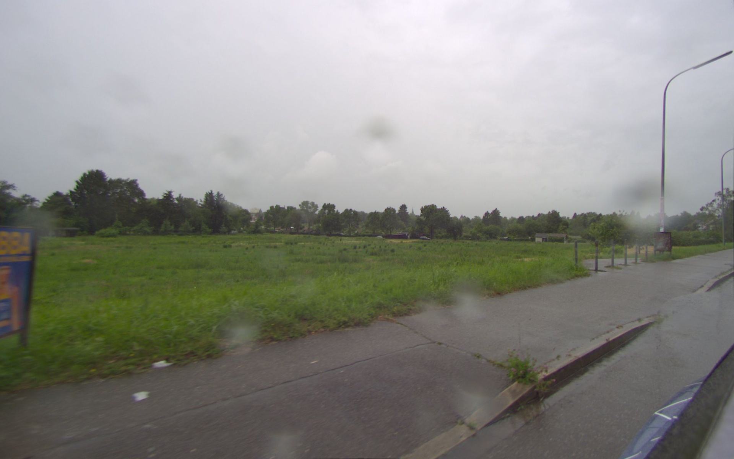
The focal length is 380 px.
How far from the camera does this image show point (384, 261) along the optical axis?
43563mm

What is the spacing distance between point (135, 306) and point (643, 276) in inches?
726

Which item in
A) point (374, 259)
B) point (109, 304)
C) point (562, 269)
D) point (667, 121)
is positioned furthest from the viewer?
point (374, 259)

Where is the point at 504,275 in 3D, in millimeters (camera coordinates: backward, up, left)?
(-8623, -1112, -3223)

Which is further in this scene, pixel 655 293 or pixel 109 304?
pixel 109 304

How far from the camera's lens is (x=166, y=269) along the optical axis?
32611 mm

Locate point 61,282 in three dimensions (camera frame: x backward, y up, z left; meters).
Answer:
(-22.63, -3.29, 17.92)

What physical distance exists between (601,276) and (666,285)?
1.41 meters

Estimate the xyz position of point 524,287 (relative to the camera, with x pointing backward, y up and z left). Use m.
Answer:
(-8.09, -1.29, -3.47)

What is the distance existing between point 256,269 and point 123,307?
50.4ft

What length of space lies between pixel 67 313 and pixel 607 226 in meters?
62.8

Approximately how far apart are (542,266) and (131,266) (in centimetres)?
3483

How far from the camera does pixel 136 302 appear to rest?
1732 centimetres

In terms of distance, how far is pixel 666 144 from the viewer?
18006mm

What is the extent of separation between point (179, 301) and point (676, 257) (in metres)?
22.8

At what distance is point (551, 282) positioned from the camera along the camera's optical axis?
8.96 metres

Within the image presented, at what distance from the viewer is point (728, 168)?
33.0 meters

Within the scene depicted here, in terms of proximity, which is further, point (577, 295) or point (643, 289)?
point (643, 289)

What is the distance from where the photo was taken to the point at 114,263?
34.5 metres

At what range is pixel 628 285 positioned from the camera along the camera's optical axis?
961 centimetres

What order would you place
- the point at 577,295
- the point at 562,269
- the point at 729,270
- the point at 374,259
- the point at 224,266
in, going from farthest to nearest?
the point at 374,259
the point at 224,266
the point at 729,270
the point at 562,269
the point at 577,295

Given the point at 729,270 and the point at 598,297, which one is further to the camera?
the point at 729,270

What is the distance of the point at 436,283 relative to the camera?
708cm
